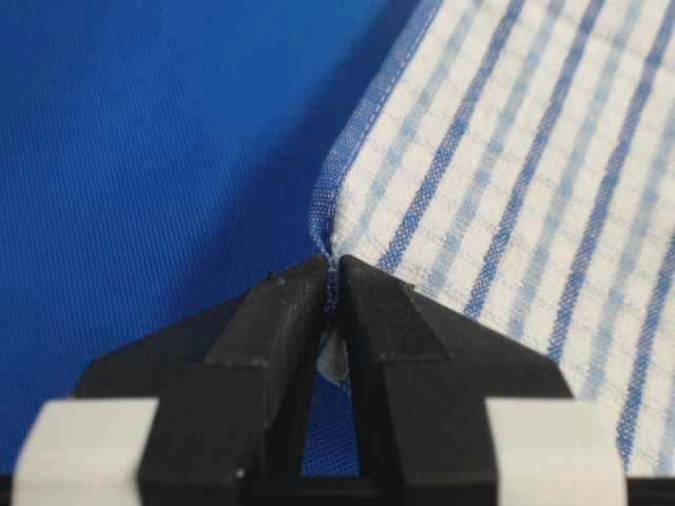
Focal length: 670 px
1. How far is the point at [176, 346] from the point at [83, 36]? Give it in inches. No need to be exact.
7
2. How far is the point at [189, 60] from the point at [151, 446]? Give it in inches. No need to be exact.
7
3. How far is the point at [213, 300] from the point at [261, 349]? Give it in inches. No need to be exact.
4
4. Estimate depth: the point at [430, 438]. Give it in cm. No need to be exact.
7
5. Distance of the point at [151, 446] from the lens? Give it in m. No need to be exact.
0.07
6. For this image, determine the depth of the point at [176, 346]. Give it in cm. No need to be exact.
10
